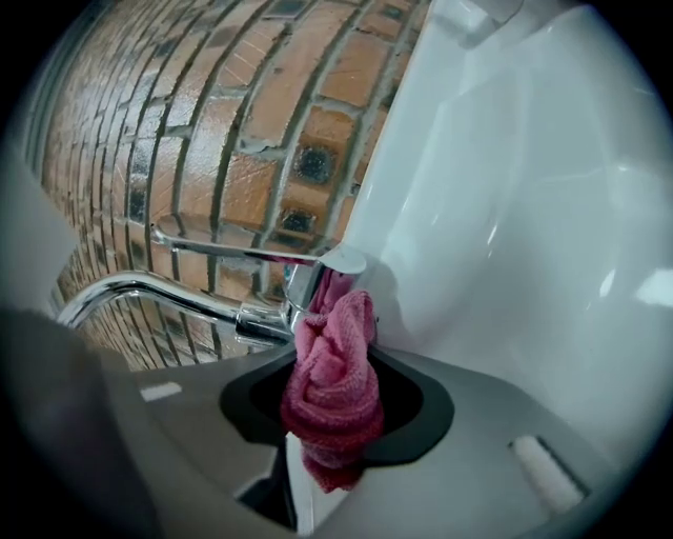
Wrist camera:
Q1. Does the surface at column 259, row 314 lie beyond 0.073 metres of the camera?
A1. yes

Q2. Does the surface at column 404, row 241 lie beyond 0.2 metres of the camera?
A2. no

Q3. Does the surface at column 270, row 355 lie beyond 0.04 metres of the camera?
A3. yes

